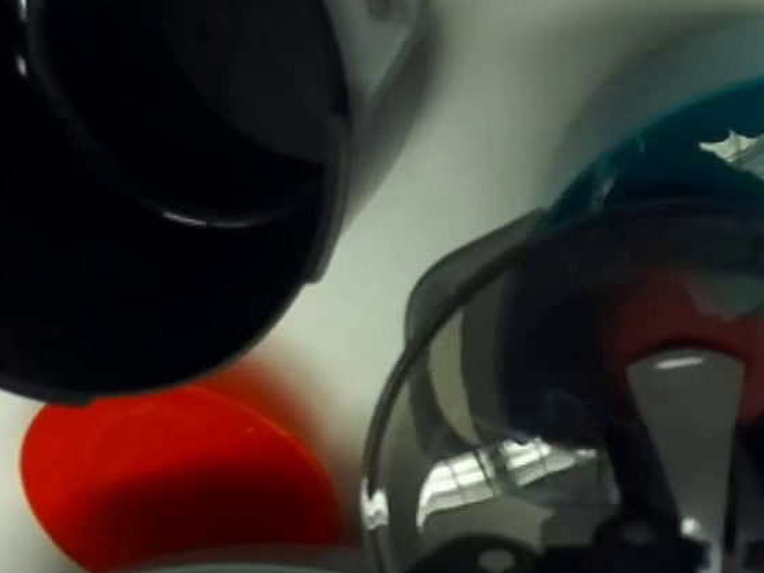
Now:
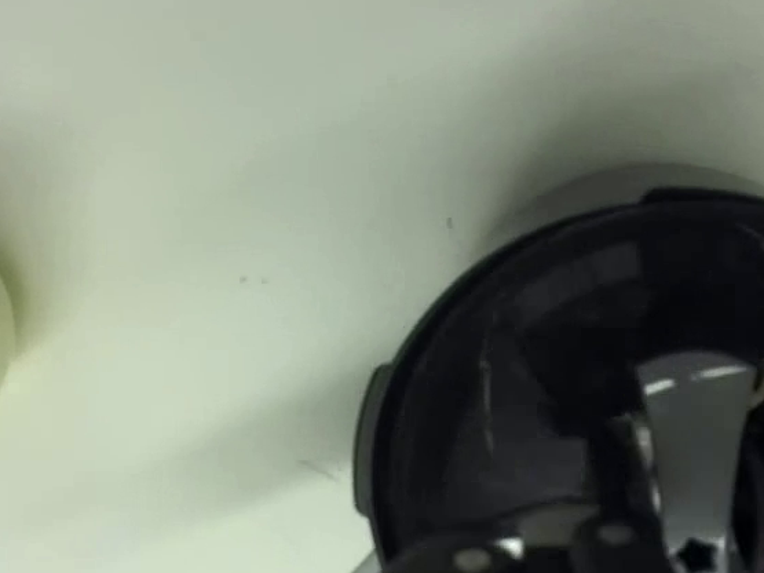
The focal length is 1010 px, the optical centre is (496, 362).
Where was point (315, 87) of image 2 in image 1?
out of view
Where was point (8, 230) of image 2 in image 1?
out of view
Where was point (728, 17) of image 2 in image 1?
out of view
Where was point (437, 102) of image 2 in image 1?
out of view
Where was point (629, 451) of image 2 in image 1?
on the gripper
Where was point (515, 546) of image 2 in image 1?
on the gripper
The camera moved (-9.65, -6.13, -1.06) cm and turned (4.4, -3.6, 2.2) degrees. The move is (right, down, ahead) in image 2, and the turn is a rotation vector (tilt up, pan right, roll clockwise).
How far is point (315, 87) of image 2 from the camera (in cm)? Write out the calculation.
Match in image 1: out of view, so can't triangulate
Estimated depth: about 24.8 cm
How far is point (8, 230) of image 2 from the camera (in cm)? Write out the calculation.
Match in image 1: out of view, so can't triangulate
Estimated depth: about 27.7 cm
